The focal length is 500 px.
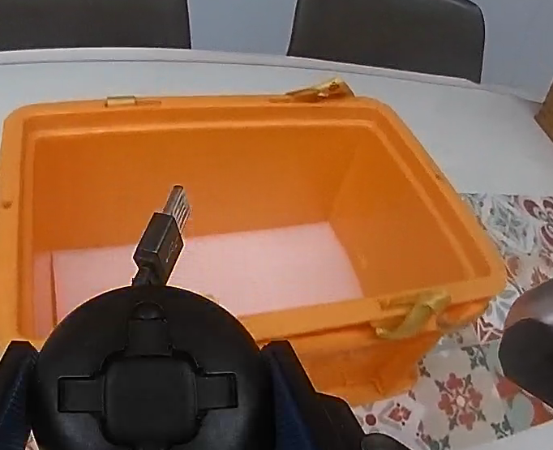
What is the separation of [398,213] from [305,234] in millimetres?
108

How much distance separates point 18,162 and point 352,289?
290mm

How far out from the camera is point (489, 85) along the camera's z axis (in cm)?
87.8

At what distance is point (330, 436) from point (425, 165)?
11.59 inches

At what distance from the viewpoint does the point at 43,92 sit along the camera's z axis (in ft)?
1.810

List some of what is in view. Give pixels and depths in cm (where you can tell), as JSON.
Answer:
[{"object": "orange bin", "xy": [248, 235], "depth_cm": 44.3}, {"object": "round black cable reel", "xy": [152, 426]}]

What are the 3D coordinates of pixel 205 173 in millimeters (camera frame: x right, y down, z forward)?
(-54, -39, 377)

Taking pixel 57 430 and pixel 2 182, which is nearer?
pixel 57 430

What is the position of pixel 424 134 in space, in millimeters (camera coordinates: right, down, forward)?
(213, -124, 676)

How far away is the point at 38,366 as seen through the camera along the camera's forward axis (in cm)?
9.7

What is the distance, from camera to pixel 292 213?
446 mm

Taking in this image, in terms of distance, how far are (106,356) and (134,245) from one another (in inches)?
12.57

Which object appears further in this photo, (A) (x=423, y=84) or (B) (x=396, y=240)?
(A) (x=423, y=84)

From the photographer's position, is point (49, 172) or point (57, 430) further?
point (49, 172)

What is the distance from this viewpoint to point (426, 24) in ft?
2.629

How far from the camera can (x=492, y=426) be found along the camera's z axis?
1.258ft

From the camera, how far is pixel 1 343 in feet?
0.603

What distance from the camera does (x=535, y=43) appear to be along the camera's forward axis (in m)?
1.429
